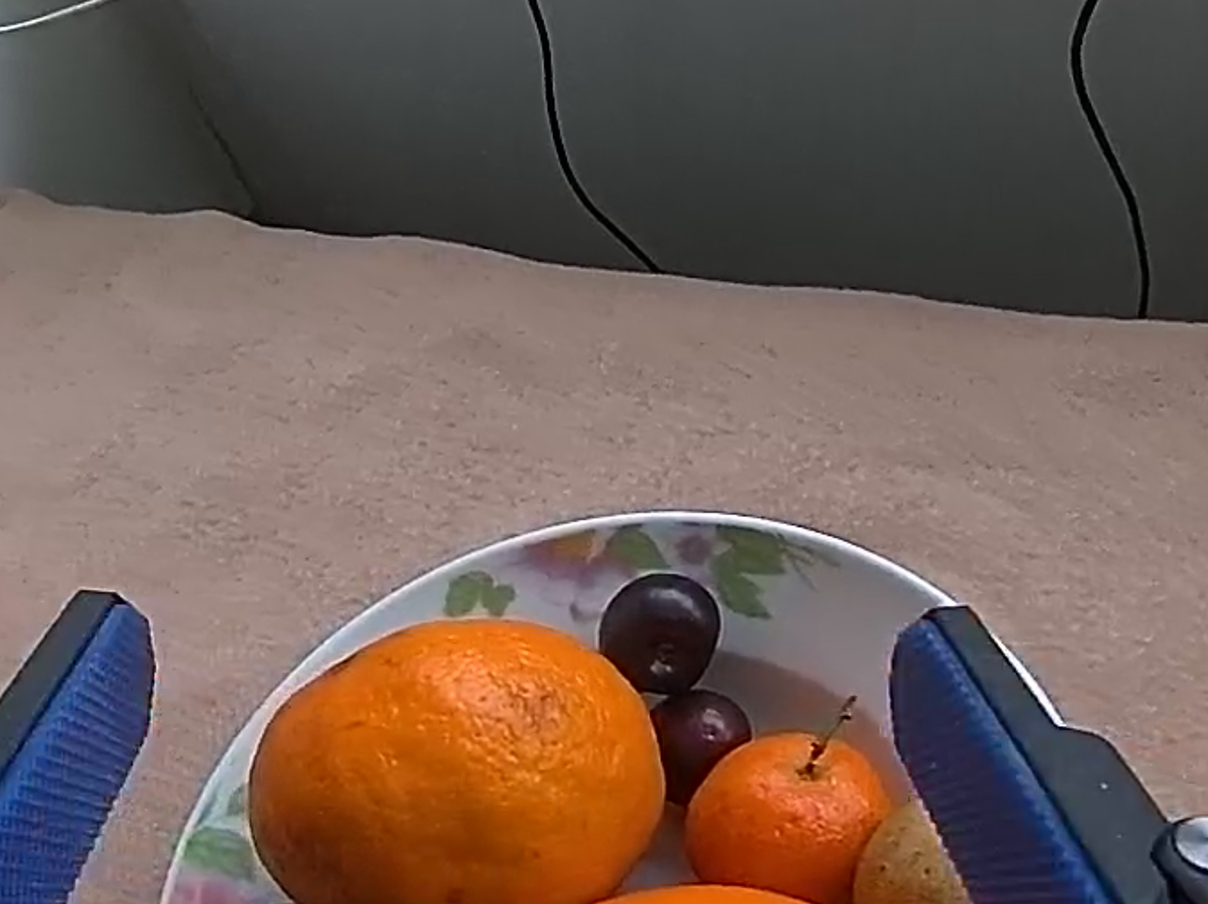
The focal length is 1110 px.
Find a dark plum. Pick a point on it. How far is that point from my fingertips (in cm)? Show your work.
Where the fingertips would meet: pixel (521, 625), depth ≈ 12.9 cm
Dark plum: pixel (661, 625), depth ≈ 20.4 cm
Ahead = object depth - fingertip depth = 20.4 - 12.9 = 7.5 cm
Right of the fingertips ≈ 2.7 cm
Down from the fingertips ≈ 2.1 cm
Distance = √(ahead² + right² + down²) = √(7.5² + 2.7² + 2.1²) = 8.2 cm
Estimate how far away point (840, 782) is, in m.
0.173
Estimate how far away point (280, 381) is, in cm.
34.9
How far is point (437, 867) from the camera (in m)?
0.154
